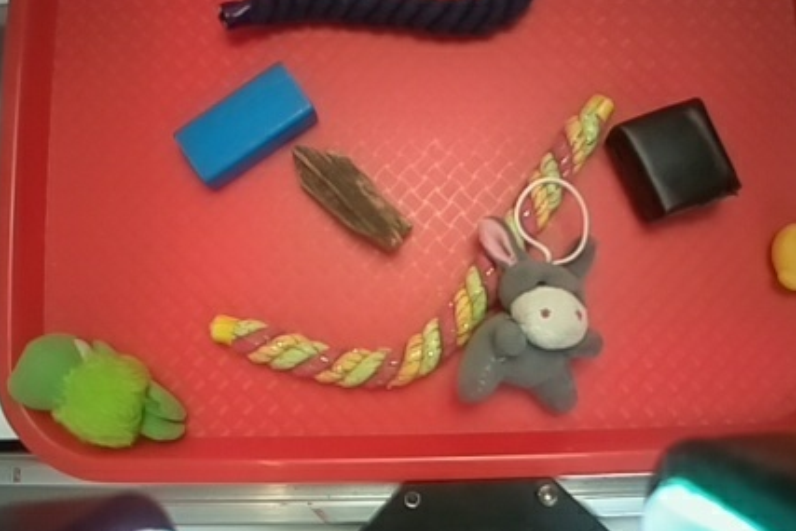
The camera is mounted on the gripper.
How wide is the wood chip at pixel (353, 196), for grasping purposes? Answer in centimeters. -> 2.5cm
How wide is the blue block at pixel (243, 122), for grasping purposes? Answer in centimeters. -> 3.1cm
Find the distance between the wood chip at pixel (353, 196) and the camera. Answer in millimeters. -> 277mm
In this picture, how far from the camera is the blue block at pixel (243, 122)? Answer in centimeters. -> 27.9cm
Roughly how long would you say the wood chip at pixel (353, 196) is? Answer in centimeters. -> 6.6cm
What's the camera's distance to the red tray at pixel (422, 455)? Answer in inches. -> 10.8in
